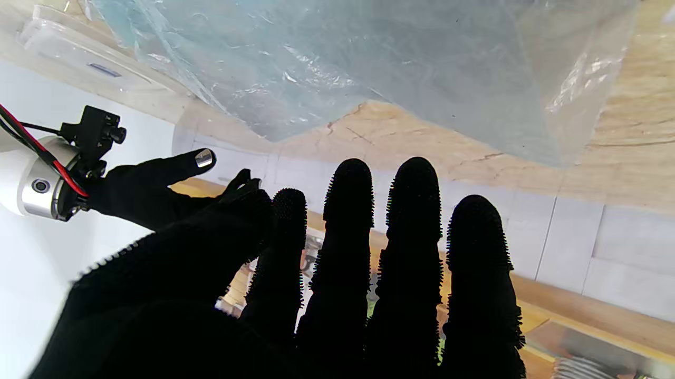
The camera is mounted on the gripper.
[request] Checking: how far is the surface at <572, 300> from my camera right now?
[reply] It's about 0.356 m away.
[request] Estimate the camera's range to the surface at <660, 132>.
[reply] Depth: 0.161 m.
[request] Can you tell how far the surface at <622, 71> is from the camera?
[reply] The depth is 0.125 m.
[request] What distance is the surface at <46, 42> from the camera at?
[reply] It's 0.310 m away.
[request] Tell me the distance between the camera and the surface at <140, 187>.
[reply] It's 0.273 m away.
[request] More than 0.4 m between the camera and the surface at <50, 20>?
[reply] no
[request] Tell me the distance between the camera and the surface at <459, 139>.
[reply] Roughly 0.279 m.
